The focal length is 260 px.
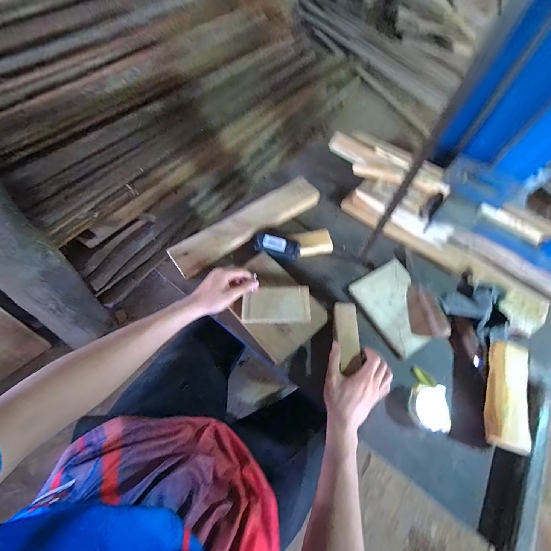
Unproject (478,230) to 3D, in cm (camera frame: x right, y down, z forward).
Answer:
(49.9, -11.0, 65.0)

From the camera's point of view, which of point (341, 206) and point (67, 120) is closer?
point (341, 206)

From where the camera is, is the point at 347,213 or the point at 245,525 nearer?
the point at 245,525

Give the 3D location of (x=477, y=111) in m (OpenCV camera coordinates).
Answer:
(0.557, -0.452, 0.729)

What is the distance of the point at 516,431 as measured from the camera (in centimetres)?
43.6

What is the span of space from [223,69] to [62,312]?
1.402 meters

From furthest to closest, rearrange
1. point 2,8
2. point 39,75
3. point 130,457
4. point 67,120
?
1. point 67,120
2. point 39,75
3. point 2,8
4. point 130,457

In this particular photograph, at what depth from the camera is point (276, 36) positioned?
1.448 metres

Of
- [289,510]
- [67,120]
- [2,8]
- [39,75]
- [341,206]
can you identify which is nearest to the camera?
[289,510]

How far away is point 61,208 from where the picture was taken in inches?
42.77

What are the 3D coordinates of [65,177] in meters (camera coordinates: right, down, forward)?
(-0.875, -0.409, 1.102)

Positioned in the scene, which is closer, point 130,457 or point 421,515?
point 130,457

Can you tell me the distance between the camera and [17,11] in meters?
0.903

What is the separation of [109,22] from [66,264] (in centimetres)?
101.1

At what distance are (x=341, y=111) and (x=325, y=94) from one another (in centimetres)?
32.7

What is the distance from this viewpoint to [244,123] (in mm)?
1543

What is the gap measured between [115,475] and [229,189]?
55.18 inches

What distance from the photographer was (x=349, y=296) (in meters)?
0.596

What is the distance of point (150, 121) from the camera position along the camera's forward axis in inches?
48.46

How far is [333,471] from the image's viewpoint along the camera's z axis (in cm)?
38.2

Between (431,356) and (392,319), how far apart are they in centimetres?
9.8

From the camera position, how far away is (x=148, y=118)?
4.009 feet

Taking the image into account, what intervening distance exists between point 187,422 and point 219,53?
161.3 centimetres
